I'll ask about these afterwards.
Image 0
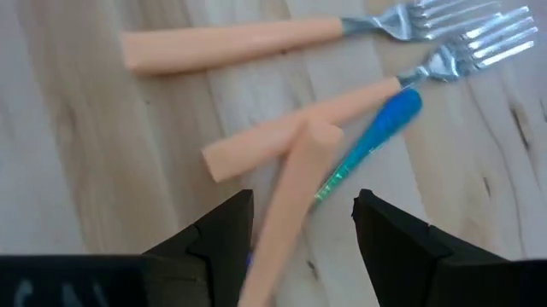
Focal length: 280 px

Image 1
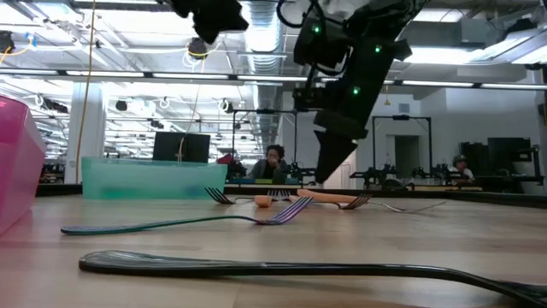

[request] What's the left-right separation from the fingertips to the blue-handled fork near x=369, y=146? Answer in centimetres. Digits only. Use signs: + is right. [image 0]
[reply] 4.0
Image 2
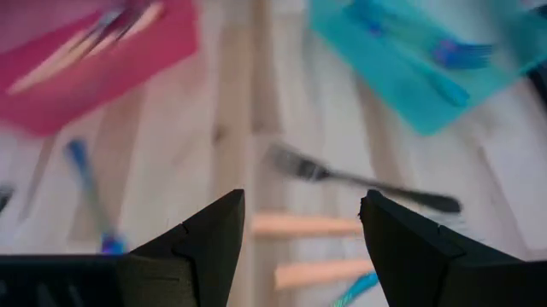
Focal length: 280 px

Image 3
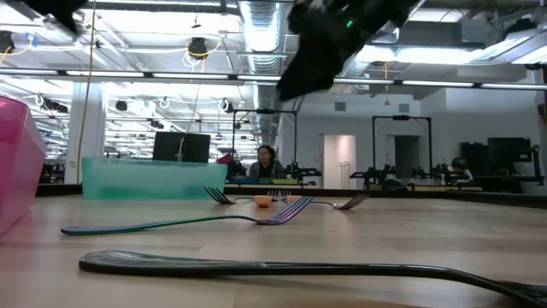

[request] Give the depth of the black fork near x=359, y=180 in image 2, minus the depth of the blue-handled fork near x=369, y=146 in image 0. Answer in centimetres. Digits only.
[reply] 13.7
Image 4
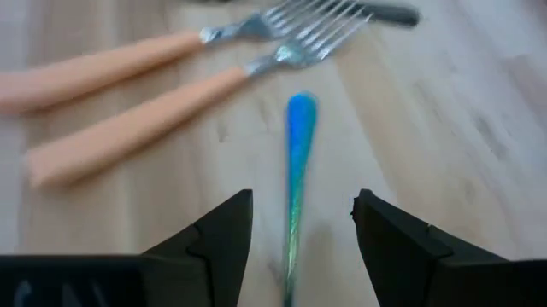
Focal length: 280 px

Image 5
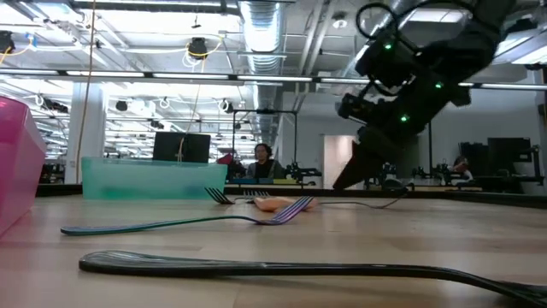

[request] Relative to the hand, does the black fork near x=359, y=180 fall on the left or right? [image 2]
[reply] right
